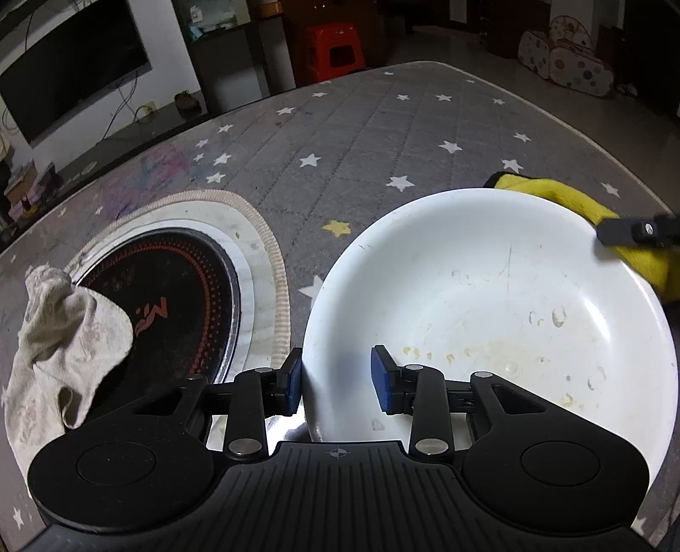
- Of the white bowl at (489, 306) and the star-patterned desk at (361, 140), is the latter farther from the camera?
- yep
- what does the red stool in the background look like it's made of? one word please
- plastic
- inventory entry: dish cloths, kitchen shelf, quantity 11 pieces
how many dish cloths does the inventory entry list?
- it lists 11 pieces.
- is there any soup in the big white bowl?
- no, there isn't
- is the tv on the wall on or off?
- it looks off
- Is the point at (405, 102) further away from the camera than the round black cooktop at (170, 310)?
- yep
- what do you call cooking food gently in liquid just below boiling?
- simmering
